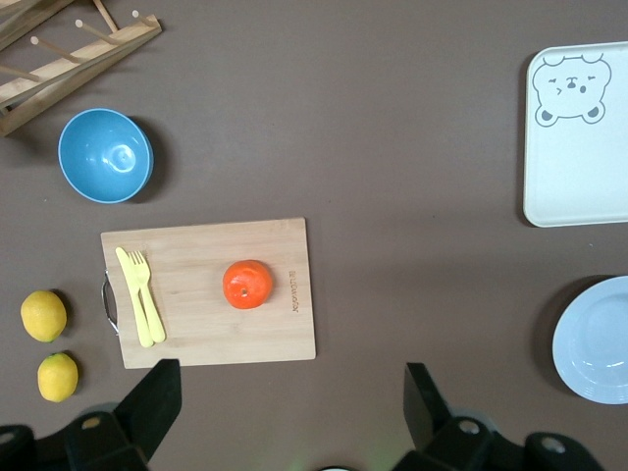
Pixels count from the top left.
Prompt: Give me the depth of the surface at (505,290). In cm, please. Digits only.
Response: 62.7

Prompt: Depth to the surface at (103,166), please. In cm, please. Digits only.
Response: 58.2

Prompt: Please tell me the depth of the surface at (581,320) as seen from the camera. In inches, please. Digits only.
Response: 24.5

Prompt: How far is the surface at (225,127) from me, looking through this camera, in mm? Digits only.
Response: 587

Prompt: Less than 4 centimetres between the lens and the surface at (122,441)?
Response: no

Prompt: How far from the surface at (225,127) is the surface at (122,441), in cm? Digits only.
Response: 55.0

